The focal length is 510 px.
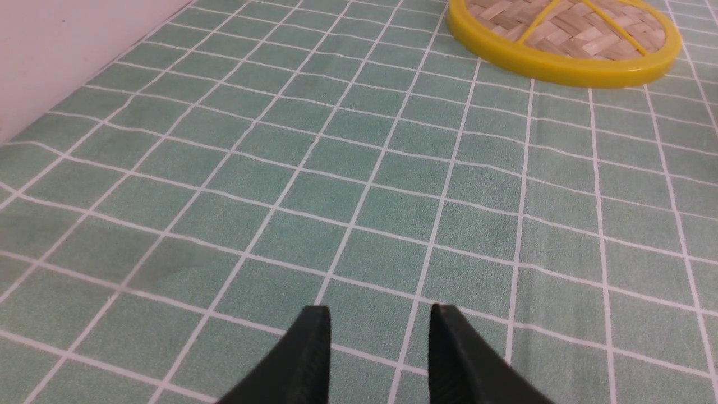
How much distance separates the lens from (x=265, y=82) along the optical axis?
1.372 ft

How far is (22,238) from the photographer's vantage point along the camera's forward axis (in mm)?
286

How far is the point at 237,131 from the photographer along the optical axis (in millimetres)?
369

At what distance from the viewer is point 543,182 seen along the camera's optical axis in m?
0.344

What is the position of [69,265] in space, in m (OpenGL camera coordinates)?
(-0.158, -0.031, -0.275)

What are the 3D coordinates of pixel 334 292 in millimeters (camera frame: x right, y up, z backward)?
(-15, -45, -271)

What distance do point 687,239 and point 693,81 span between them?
224 millimetres

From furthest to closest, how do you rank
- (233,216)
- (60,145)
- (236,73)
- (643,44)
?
(643,44) > (236,73) > (60,145) > (233,216)

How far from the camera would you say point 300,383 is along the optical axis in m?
0.081

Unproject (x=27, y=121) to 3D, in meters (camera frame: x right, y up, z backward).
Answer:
(-0.242, 0.063, -0.368)

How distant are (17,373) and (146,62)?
28.3 cm

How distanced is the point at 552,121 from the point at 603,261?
5.66 inches

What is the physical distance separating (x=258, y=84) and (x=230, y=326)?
0.229 m

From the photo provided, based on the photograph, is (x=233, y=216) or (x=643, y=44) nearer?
(x=233, y=216)

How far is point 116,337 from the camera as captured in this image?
0.805 ft

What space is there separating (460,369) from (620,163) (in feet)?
1.087

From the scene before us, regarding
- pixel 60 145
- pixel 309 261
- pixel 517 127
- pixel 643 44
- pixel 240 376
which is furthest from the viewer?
pixel 643 44

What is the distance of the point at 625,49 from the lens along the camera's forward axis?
1.482ft

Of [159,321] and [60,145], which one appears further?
[60,145]

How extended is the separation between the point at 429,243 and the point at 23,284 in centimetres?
22.0

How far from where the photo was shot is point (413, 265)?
0.940 ft

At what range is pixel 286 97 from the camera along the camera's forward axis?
0.404m

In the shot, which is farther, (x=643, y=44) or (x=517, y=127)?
(x=643, y=44)
